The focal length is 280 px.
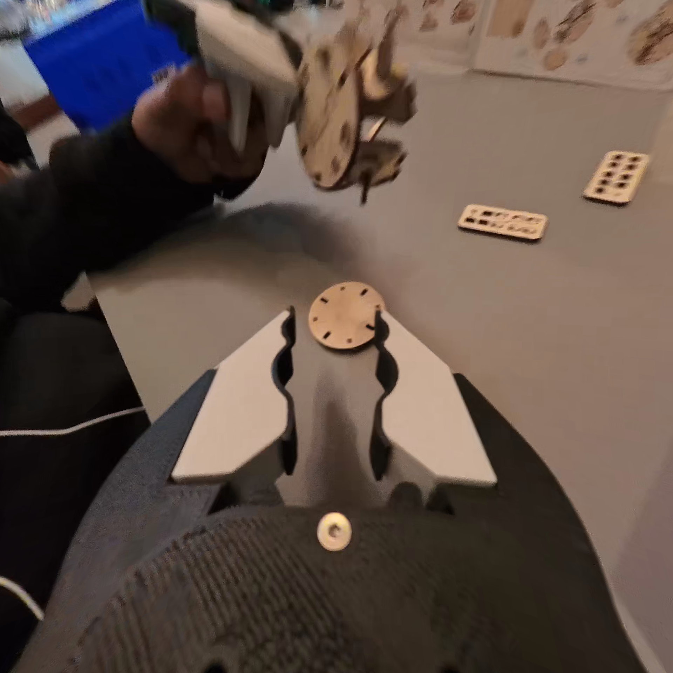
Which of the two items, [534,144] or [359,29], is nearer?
[534,144]

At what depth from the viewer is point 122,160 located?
232 mm

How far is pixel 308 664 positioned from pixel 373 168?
153mm

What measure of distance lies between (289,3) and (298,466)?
2.799 feet

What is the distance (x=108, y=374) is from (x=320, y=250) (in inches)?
7.74

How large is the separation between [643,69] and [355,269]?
297mm

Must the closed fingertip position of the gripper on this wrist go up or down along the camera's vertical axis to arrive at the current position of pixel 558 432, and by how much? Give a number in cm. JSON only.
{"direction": "down", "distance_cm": 6.2}

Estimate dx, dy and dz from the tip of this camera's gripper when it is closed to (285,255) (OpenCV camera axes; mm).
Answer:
(-44, -54, 88)

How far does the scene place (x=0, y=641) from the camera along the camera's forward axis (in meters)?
0.135

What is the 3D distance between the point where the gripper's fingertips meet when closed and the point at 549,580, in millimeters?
124

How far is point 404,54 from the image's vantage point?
343mm

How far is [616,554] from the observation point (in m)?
0.115

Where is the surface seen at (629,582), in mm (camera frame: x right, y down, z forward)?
(115, 97, 111)

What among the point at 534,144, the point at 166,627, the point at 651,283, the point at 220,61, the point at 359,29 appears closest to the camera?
the point at 166,627

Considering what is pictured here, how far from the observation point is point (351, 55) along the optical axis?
4.03 inches

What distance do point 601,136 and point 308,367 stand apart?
295 millimetres

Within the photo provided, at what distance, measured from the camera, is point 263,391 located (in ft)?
0.277

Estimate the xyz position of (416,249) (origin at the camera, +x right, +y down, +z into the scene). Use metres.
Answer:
(0.060, -0.066, 0.213)

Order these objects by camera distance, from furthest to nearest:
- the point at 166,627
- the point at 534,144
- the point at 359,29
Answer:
1. the point at 359,29
2. the point at 534,144
3. the point at 166,627

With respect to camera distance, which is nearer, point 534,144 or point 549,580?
point 549,580

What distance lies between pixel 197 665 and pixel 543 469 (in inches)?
2.84

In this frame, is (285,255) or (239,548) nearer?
(239,548)

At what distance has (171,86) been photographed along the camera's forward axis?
17.5 centimetres

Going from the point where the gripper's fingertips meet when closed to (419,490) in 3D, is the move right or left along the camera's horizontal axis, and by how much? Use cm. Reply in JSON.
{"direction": "right", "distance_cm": 1.8}

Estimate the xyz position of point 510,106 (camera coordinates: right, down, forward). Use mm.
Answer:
(166, -221, 270)

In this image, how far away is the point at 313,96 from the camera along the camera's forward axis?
0.410ft

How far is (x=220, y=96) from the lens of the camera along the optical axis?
0.530 ft
